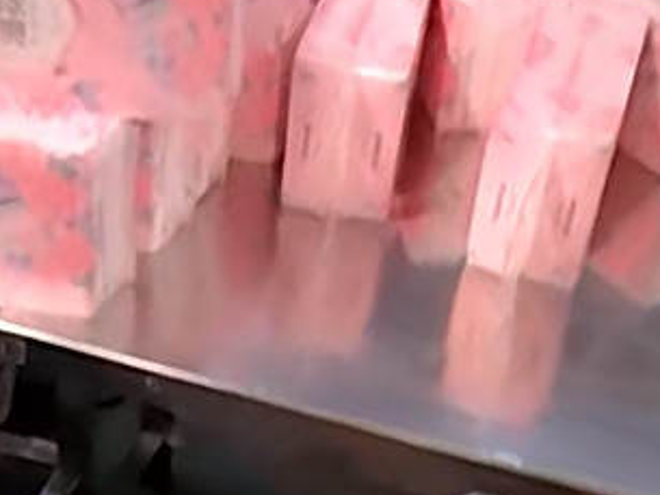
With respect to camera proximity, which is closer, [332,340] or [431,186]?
[332,340]

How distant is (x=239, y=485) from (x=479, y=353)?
0.974 metres

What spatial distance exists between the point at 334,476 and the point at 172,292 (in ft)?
2.780

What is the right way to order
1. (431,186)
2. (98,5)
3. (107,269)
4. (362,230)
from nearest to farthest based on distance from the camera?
(98,5), (107,269), (362,230), (431,186)

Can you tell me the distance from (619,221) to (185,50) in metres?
0.520

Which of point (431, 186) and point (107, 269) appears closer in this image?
point (107, 269)

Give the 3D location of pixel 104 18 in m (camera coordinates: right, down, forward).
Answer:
(-0.135, -0.137, 0.739)

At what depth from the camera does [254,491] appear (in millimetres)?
1810

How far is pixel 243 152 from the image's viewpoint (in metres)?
1.012

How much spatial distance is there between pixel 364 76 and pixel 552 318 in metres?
0.228

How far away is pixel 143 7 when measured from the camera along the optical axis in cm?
73.6

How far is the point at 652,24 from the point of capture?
3.292 ft

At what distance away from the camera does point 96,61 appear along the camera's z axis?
0.752 meters

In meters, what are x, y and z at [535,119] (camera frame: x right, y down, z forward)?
(0.142, -0.087, 0.840)

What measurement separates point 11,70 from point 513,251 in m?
0.354

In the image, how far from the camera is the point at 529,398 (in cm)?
90.0

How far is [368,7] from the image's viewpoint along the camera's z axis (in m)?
0.991

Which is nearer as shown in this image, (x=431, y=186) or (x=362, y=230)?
(x=362, y=230)

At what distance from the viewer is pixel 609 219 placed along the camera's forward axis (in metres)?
1.128

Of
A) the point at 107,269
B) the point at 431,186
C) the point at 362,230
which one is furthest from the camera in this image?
the point at 431,186

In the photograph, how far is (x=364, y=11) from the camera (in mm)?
977

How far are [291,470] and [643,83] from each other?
3.110 feet

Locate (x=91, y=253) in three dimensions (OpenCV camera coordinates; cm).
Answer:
(-15.4, 0.5, 78.7)
